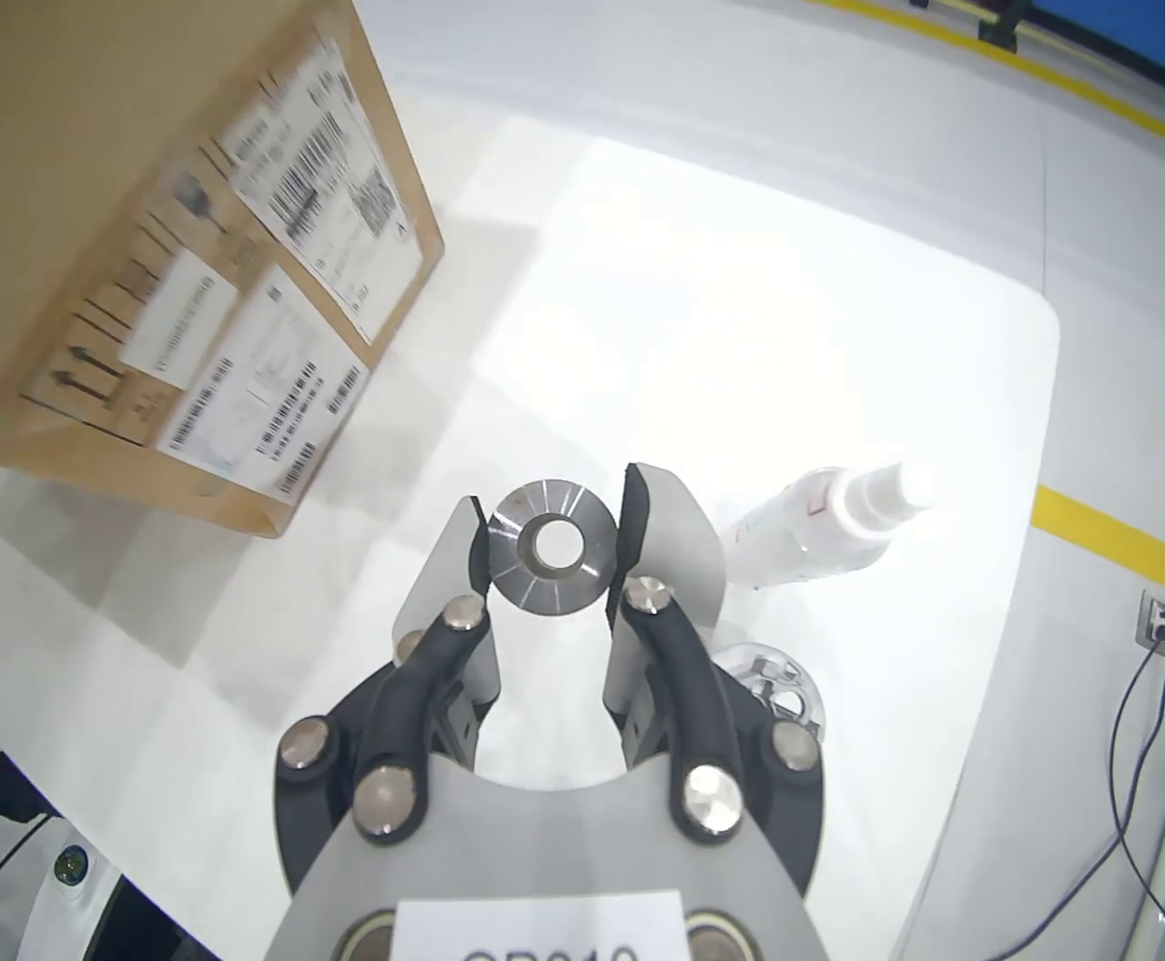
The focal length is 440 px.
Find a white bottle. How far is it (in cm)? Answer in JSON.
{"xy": [819, 528], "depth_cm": 14.7}
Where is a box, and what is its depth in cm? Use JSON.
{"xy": [183, 227], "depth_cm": 15.7}
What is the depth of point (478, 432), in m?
0.275
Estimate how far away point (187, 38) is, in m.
0.129
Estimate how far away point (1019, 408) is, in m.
0.253
